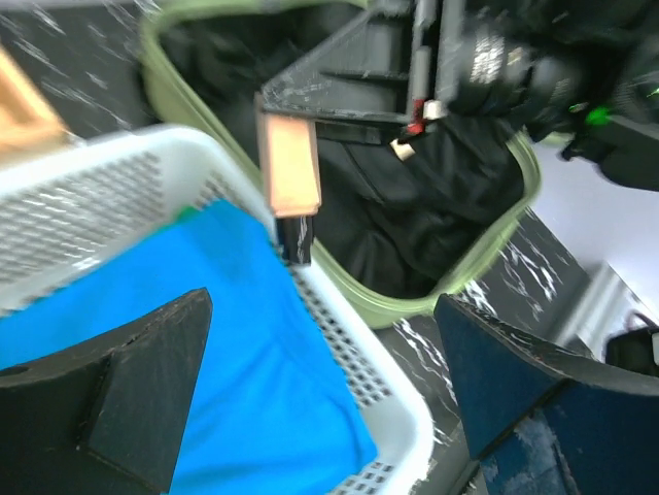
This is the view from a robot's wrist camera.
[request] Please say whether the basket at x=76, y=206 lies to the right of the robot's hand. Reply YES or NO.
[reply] NO
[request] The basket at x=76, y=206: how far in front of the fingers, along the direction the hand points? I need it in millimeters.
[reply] 153 mm
